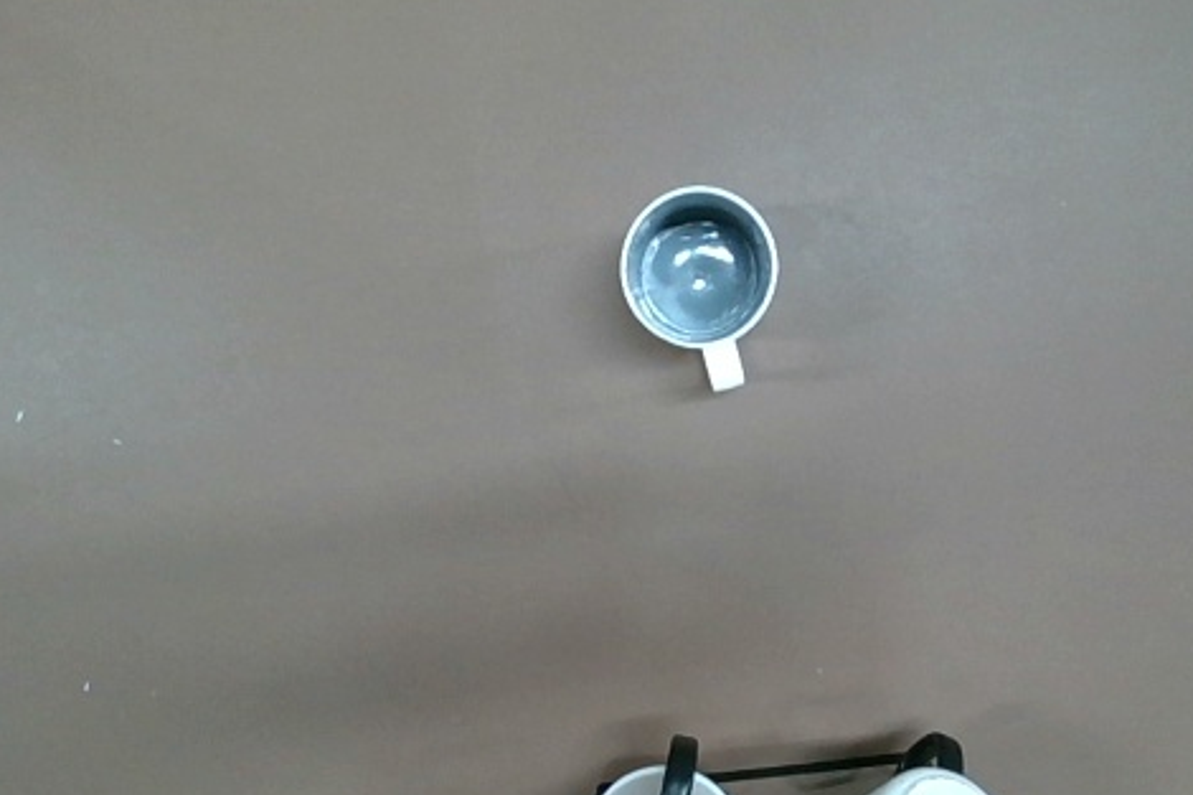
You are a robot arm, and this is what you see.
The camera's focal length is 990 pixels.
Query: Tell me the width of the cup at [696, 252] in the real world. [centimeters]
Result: 8.7 cm
